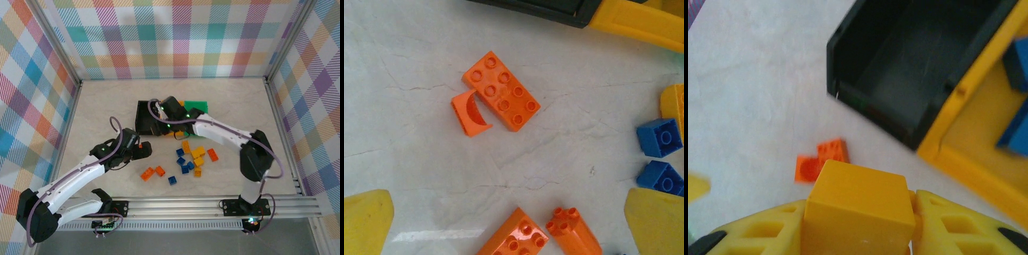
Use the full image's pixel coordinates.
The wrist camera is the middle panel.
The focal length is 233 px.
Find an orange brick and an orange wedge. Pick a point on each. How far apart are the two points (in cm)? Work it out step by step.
Orange brick: pixel (512, 240), depth ~ 18.2 cm
Orange wedge: pixel (572, 234), depth ~ 18.8 cm
Offset across the image ~ 4.8 cm
Depth offset = 18.8 - 18.2 = 0.6 cm
Total distance = sqrt(offset across the image**2 + depth offset**2) = sqrt(4.8**2 + 0.6**2) = 4.8 cm
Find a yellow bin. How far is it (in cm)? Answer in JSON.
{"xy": [640, 20], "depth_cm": 20.3}
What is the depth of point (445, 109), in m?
0.195
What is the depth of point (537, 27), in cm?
22.3
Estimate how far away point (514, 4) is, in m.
0.185
